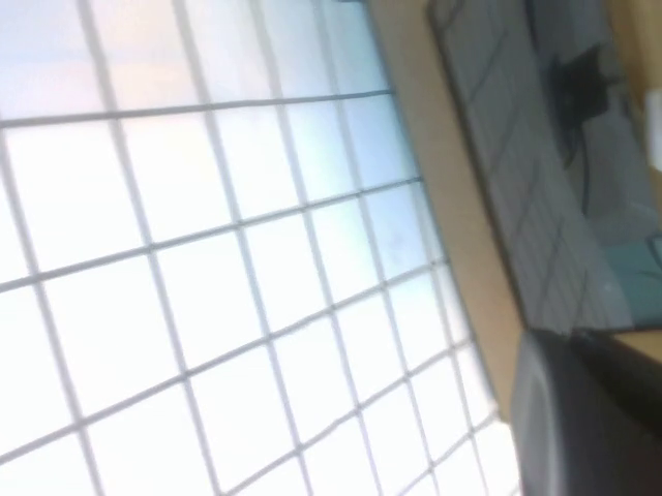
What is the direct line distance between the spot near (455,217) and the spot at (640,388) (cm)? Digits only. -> 24.7
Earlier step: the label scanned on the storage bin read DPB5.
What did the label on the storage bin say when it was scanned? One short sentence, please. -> The scanned label read DPB5.
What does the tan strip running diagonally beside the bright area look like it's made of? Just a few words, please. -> Possibly wood or cardboard
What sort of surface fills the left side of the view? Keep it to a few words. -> A bright white gridded surface
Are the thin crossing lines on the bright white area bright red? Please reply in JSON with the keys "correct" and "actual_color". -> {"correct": false, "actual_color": "grey"}
